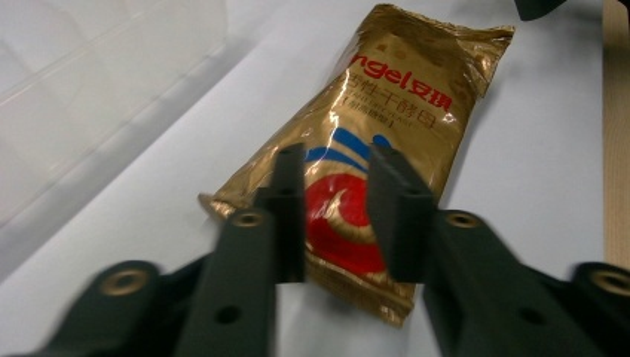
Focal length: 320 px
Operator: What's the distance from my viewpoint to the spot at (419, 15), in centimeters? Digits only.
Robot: 18.4
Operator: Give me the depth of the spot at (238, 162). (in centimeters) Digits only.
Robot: 17.0
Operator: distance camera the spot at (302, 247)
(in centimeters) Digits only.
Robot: 8.5
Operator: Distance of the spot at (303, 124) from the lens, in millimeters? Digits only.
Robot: 149
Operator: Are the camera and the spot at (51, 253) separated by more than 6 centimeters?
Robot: yep
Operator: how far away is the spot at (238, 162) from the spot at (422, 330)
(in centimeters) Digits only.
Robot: 11.5
